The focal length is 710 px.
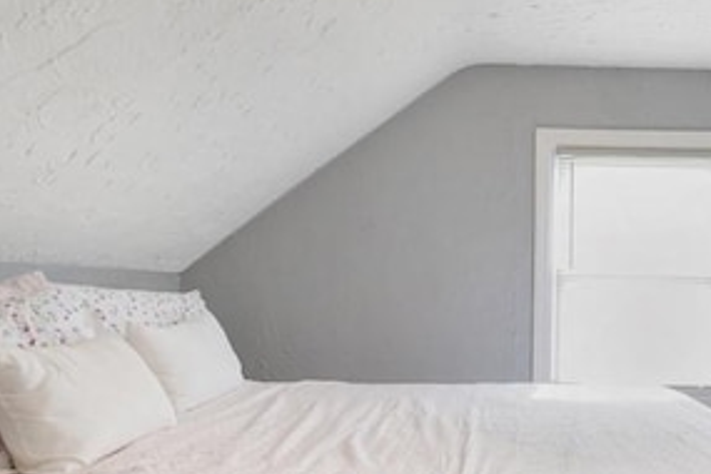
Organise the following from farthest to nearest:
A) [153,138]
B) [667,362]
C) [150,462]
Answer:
[667,362]
[153,138]
[150,462]

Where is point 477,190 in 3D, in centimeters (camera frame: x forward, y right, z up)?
(359, 64, 23)

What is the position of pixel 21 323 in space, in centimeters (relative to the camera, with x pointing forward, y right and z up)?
(208, -84, -23)

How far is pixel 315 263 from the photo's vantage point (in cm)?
374

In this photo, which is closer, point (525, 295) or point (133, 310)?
point (133, 310)

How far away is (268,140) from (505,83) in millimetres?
1282

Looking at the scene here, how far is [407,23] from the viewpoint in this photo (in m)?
2.82

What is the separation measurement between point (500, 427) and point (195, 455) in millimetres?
820

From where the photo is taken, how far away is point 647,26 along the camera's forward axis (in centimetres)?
295

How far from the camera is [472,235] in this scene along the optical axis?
3.58m

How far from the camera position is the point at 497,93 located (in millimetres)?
3600

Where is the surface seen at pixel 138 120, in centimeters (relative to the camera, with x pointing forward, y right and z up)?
(238, -62, 34)

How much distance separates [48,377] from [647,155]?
284 cm

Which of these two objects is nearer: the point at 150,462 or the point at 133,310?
the point at 150,462

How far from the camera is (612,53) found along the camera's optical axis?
10.8 ft

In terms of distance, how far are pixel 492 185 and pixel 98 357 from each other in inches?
85.7

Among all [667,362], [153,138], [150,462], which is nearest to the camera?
[150,462]

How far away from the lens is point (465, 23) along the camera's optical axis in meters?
3.08

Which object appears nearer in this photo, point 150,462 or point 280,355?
point 150,462

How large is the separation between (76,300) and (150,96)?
0.69 m

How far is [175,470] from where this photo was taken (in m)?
1.62

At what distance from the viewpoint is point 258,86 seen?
2631 mm

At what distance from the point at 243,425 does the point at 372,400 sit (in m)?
0.57
